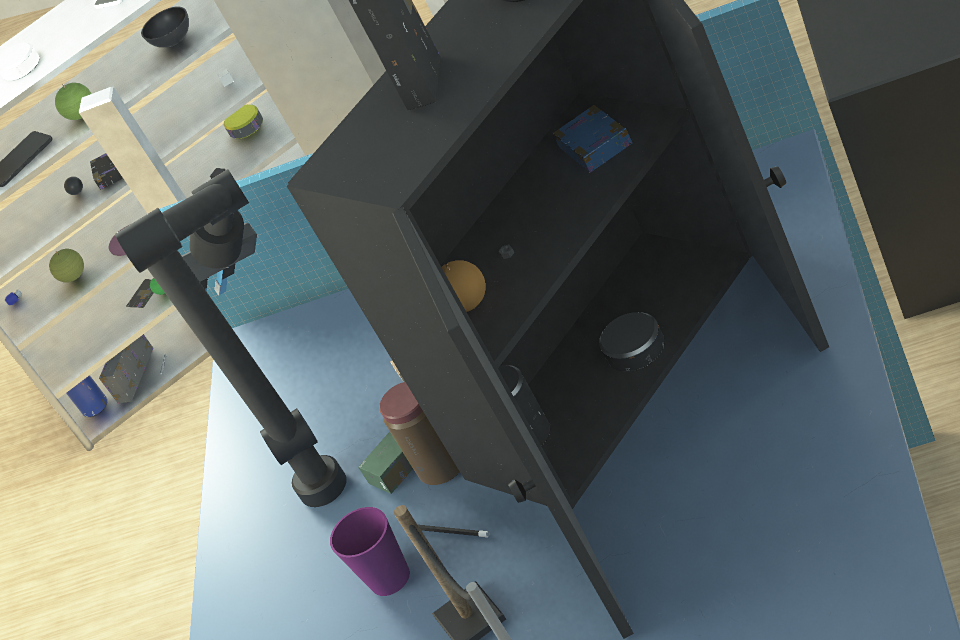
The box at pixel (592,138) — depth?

2.55m

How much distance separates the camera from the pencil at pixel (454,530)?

2.58m

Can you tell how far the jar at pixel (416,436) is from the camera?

2.59m

